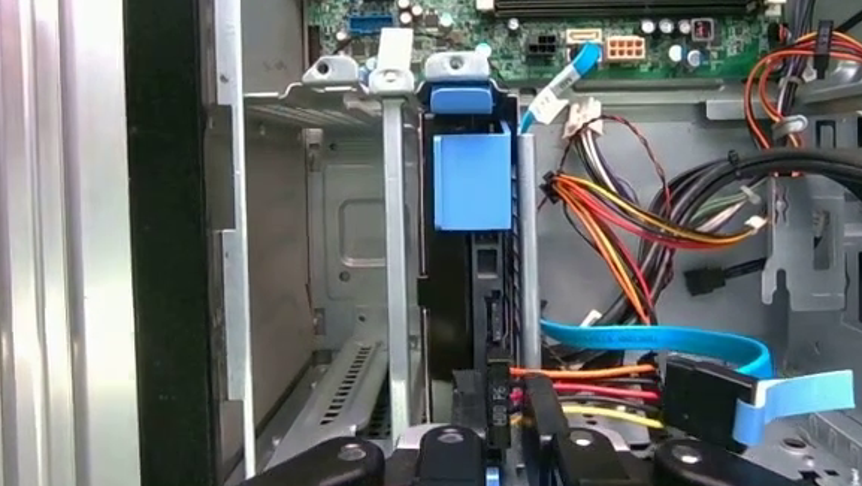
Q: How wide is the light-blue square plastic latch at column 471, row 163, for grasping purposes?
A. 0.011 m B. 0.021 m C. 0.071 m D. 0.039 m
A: B
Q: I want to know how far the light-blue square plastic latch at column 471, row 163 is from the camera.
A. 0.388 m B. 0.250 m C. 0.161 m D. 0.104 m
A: C
